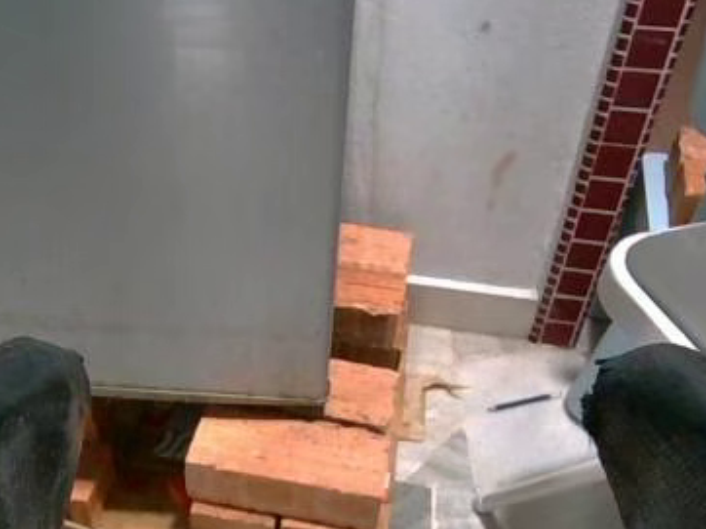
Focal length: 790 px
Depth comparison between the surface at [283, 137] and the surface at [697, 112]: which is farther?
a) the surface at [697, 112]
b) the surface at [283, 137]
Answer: a
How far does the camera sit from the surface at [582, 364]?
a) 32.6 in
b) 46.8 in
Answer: b
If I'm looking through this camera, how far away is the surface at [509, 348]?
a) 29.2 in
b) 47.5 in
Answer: b
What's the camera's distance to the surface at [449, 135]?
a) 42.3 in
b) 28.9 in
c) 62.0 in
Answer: a
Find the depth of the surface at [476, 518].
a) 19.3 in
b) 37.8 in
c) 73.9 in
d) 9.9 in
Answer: b
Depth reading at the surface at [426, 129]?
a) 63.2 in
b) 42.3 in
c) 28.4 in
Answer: b
